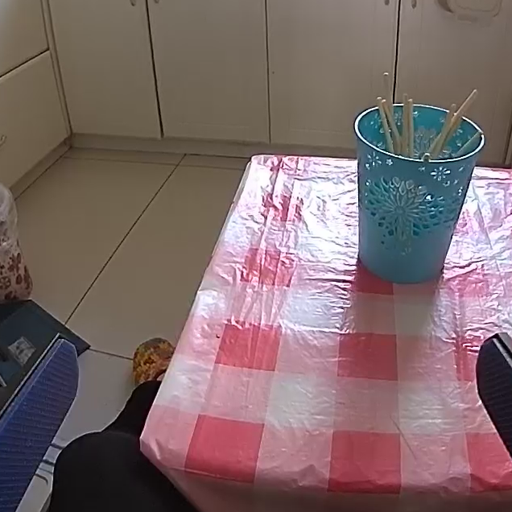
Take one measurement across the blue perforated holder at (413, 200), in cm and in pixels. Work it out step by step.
Physical size ≈ 10.5 cm
Edges: (358, 192), (462, 204)
Apparent size = sqrt((462 - 358)^2 + (204 - 192)^2) = 105 px
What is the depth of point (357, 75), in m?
1.387
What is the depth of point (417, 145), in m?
0.531
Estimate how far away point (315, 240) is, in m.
0.586
